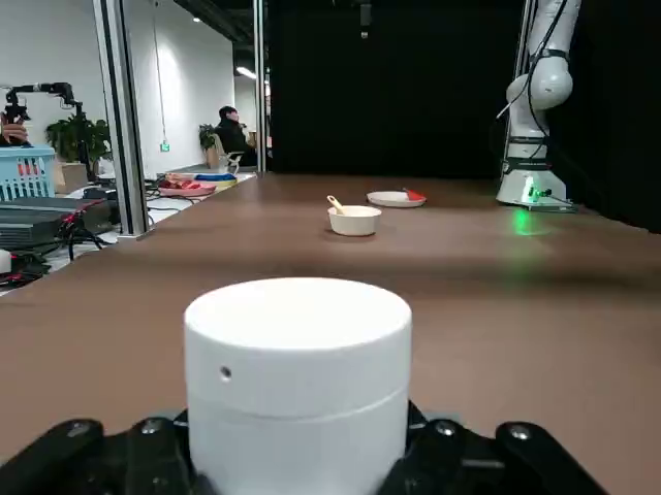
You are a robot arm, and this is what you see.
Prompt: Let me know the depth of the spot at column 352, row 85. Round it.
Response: Approximately 183 cm.

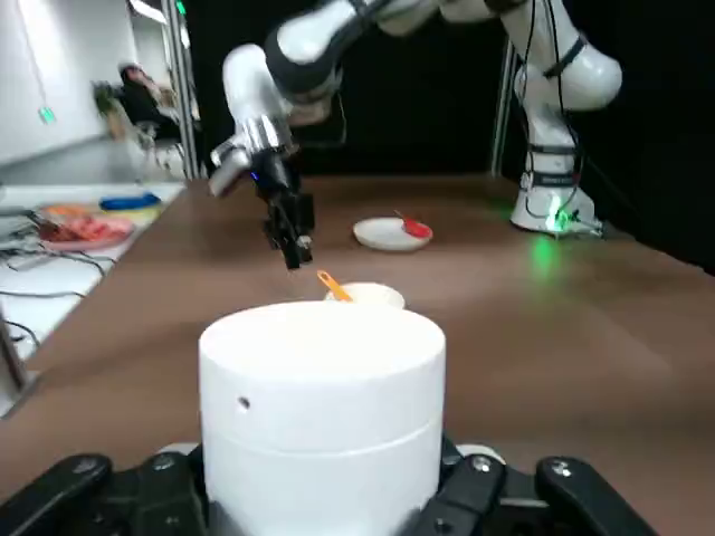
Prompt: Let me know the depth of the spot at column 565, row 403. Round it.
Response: Approximately 51 cm.

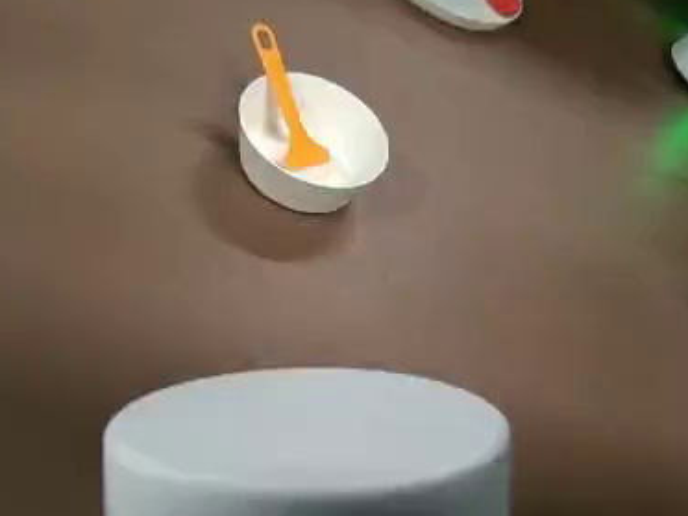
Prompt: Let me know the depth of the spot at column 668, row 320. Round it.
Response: Approximately 64 cm.

